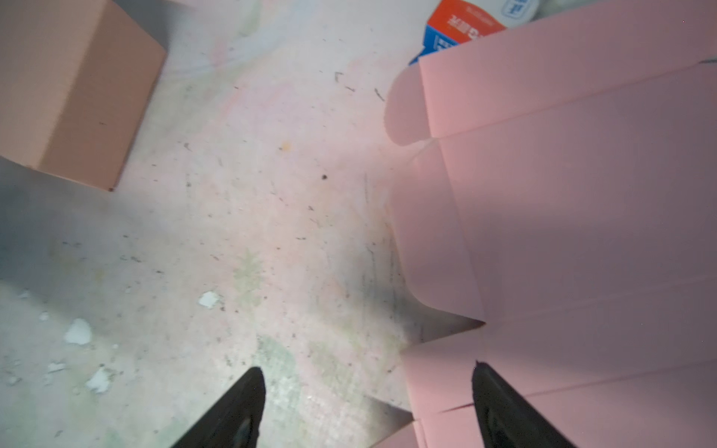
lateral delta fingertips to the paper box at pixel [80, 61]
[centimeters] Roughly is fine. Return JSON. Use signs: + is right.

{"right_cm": -16}

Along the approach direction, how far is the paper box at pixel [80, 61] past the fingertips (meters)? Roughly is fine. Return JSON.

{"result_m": 0.12}

